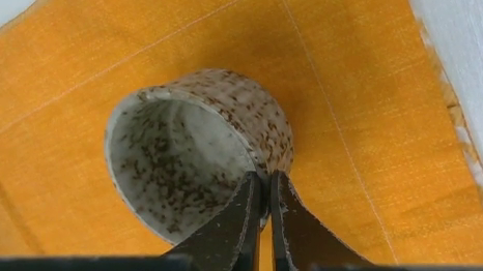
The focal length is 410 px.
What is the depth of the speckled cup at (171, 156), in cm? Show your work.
Physical span ~ 7.3 cm
Edge pixels: (119, 191), (268, 94)
Span in pixels = sqrt((268 - 119)**2 + (191 - 94)**2) = 178 px
Depth = focal length * physical span / span in pixels = 410 * 7.3 / 178 = 16.8 cm
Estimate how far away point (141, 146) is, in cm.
17.1
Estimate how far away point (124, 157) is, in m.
0.165
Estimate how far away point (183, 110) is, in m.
0.180
